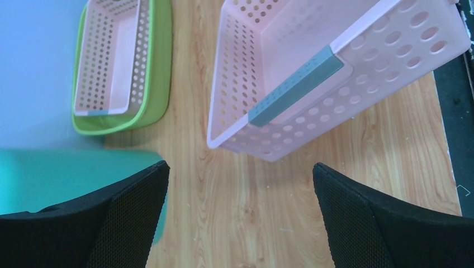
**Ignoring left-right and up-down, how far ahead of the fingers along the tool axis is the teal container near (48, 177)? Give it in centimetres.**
approximately 8.4 cm

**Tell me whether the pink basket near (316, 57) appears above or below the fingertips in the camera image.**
above

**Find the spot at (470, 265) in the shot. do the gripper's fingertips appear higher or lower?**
higher

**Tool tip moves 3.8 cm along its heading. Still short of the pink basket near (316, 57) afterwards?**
yes

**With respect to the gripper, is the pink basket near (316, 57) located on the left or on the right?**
right

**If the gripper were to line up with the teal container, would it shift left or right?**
left

